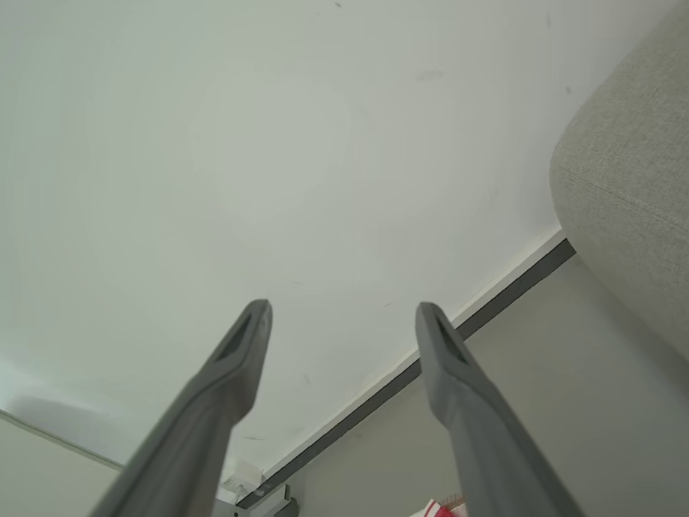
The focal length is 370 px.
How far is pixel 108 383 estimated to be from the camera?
0.867 metres

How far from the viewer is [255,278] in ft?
2.403

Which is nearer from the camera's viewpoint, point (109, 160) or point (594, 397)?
point (594, 397)

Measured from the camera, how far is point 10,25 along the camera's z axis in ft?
1.761

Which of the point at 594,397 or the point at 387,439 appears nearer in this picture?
the point at 594,397

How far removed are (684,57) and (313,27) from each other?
44.4 centimetres

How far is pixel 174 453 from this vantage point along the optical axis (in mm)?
61

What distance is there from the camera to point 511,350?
687 millimetres

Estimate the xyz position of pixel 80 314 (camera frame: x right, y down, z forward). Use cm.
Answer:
(-56.9, 11.9, 77.4)

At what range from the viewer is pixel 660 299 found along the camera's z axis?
267 millimetres

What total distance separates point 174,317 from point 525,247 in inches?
28.72

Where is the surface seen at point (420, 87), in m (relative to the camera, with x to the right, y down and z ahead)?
(0.115, -0.261, 0.578)

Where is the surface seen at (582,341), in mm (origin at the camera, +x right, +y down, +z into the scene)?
(391, 135, 581)

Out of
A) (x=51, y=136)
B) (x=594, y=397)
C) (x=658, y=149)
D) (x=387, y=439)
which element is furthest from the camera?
(x=387, y=439)

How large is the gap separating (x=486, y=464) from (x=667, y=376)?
57.5cm

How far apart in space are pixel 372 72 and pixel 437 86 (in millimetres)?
102

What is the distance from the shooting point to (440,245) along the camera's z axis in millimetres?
699

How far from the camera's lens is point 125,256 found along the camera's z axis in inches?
28.04

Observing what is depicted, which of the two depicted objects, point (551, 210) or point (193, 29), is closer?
point (193, 29)

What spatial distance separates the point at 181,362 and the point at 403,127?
693 millimetres

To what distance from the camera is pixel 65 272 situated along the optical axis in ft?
2.387

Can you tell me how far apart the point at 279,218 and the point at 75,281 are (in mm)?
449

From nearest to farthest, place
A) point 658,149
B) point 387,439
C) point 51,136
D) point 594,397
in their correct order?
point 658,149 → point 594,397 → point 51,136 → point 387,439
